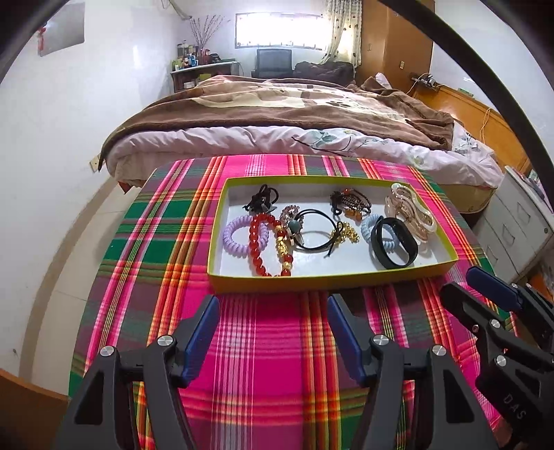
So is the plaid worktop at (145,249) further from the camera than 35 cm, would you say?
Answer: no
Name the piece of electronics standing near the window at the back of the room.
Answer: It looks like a dark monitor or screen.
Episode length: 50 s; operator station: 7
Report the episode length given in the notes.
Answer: The episode length is 50 s.
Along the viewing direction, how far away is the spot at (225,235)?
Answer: roughly 23.5 cm
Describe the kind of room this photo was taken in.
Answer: It looks like a bedroom, with a bed covered by a brown blanket in the background.
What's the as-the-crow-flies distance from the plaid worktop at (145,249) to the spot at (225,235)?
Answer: roughly 10.6 cm
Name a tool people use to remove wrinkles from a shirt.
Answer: A clothes iron
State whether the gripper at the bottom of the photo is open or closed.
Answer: The gripper is open, with a wide gap between its two black fingers.
